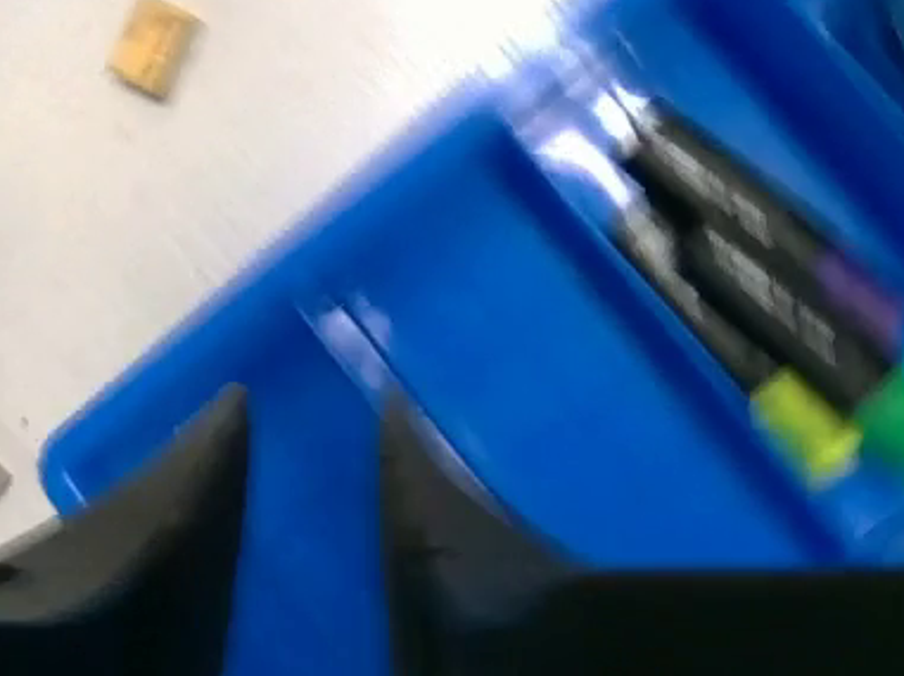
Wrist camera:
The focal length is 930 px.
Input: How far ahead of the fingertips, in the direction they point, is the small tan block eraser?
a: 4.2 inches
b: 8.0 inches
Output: b
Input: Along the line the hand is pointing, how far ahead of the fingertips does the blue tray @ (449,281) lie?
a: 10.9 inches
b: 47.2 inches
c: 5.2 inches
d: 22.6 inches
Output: c
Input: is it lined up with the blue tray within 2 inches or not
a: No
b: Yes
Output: a
